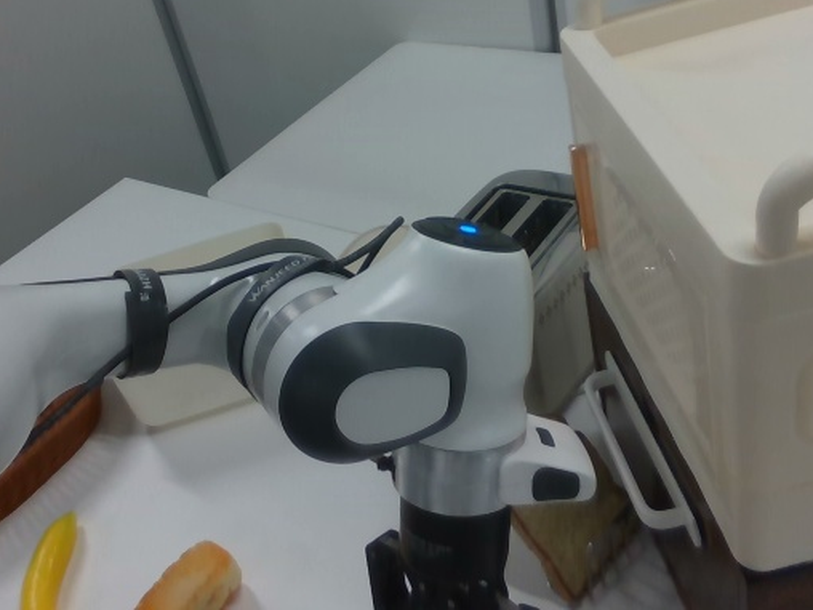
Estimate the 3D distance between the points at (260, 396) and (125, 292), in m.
0.10
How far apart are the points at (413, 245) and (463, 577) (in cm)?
22.5
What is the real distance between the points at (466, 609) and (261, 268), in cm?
26.9
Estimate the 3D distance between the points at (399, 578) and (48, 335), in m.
0.34
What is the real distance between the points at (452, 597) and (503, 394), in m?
0.16
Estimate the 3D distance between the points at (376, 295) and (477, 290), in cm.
5.9
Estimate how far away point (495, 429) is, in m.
0.59
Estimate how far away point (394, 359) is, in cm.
53.2
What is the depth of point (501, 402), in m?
0.59
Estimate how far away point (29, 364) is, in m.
0.48
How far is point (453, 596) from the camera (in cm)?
65.3
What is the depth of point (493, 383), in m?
0.58
